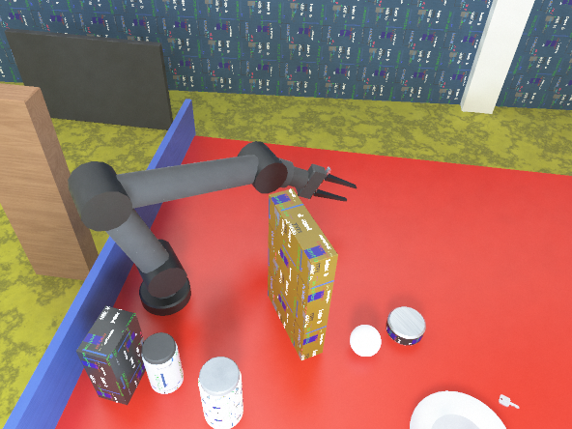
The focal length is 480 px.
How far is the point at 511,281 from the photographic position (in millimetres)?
1216

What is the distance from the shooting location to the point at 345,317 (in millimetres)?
1123

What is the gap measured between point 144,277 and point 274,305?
0.982 feet

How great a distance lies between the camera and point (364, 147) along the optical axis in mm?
2868

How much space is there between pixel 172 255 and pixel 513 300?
817mm

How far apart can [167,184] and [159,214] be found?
432 mm

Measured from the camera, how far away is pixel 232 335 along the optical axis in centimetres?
107.9

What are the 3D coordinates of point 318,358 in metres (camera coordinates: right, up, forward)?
(0.070, -0.311, 1.044)

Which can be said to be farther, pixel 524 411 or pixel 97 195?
pixel 524 411

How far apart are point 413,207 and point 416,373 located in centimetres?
52.8

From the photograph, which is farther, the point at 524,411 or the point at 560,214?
the point at 560,214

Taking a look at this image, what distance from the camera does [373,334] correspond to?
1.018 meters

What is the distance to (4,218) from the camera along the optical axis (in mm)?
2344

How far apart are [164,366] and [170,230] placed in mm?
475

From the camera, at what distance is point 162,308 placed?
42.80 inches

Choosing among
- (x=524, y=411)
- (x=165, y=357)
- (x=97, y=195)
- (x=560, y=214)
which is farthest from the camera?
(x=560, y=214)

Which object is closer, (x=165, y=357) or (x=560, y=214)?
(x=165, y=357)

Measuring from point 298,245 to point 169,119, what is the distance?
7.267ft

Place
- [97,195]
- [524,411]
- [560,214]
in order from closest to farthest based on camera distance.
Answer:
[97,195], [524,411], [560,214]

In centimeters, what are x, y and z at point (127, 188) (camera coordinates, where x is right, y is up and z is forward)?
(-28.8, 4.6, 88.0)

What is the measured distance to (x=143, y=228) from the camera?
953 mm

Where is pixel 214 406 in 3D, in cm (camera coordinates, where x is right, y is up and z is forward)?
(-12.5, -33.7, 85.6)

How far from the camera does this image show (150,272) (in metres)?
1.025
